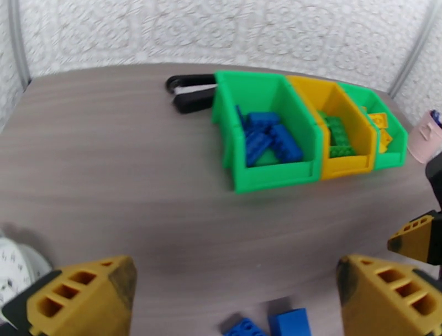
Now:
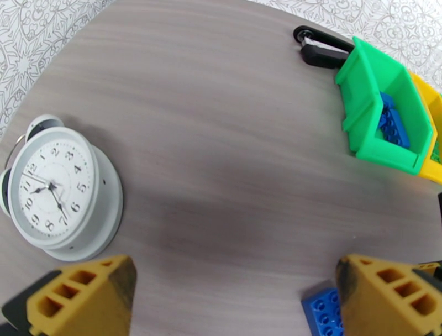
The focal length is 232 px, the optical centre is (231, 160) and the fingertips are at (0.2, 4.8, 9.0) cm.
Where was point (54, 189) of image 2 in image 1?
[11, 284]
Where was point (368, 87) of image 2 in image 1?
[230, 121]
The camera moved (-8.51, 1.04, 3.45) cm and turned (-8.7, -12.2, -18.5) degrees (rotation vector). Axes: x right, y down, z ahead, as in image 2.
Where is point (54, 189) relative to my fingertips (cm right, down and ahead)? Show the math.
Same point in image 1: (11, 284)
Lens distortion: too large to triangulate
Estimated depth ≈ 13.9 cm
Right of the camera ≈ -14.2 cm
Down from the camera ≈ 2.3 cm
Offset = (right, down, depth) - fingertips = (-14.2, 2.3, 13.9) - (0.2, 4.8, 9.0) = (-14.4, -2.5, 4.9) cm
Would the fingertips close on that exact spot? no
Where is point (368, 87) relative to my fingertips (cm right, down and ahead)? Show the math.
Same point in image 1: (230, 121)
Lens distortion: too large to triangulate
Estimated depth ≈ 23.2 cm
Right of the camera ≈ 16.6 cm
Down from the camera ≈ -8.9 cm
Offset = (right, down, depth) - fingertips = (16.6, -8.9, 23.2) - (0.2, 4.8, 9.0) = (16.4, -13.7, 14.2) cm
Would the fingertips close on that exact spot? no
